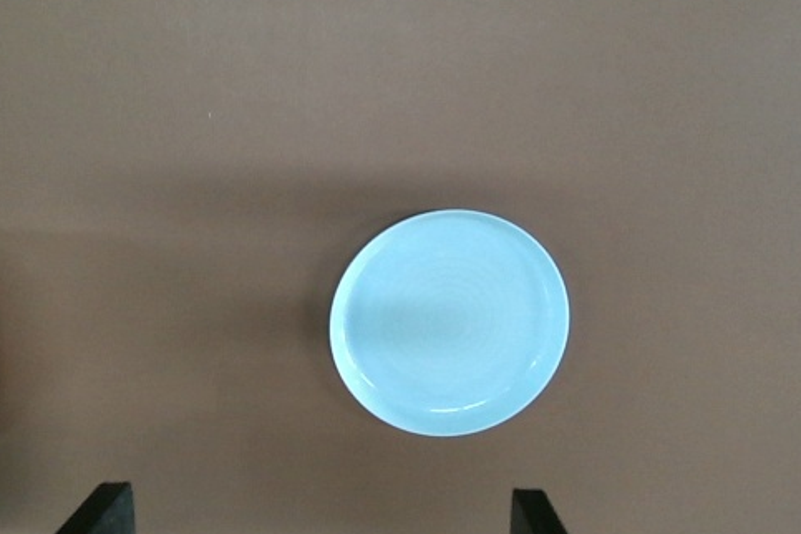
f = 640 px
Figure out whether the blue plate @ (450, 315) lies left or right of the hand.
right
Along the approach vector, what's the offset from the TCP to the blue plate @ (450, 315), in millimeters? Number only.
339
